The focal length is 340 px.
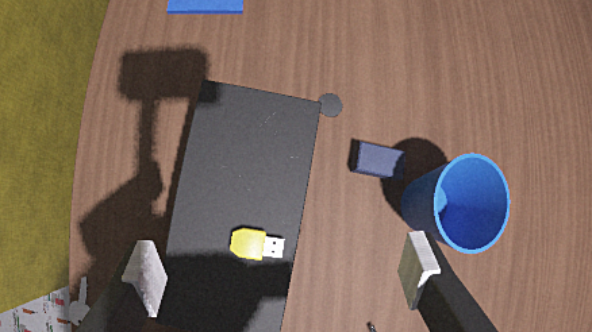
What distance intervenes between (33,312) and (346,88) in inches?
56.26

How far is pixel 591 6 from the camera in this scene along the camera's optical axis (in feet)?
1.321

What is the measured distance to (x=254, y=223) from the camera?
0.682 feet

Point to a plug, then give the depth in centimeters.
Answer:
[256,244], 20.0 centimeters

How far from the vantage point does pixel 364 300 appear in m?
0.290

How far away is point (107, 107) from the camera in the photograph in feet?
0.911

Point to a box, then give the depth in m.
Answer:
(229,195), 0.208 m

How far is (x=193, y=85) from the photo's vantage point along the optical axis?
291mm

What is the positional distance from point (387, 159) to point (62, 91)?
2.733 ft

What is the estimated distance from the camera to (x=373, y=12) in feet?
1.067

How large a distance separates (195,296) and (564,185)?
1.416ft

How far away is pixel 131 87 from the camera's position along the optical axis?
0.283m

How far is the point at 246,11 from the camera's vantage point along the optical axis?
0.306 meters

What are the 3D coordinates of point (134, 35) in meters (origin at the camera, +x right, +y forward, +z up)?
(-0.157, 0.288, 0.126)

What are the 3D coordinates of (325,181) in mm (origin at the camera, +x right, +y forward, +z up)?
(25, 297, -14)

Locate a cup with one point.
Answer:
[460,203]

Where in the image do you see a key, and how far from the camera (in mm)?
[80,304], 250 mm

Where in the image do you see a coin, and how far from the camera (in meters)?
(330, 105), 0.304 meters

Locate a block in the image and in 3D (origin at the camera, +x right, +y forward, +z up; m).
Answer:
[377, 161], at (0.070, 0.285, 0.004)
